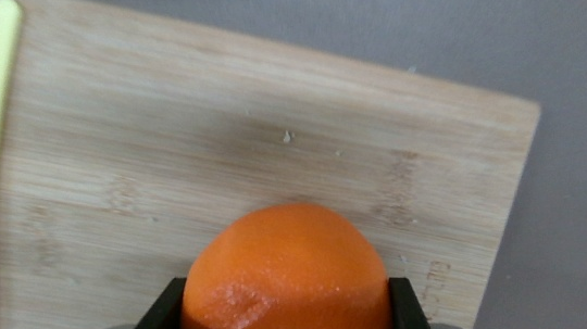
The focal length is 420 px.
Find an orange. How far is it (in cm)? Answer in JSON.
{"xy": [287, 299], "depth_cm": 12.3}
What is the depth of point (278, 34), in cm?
19.1
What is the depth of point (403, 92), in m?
0.186
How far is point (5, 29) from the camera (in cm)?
17.1
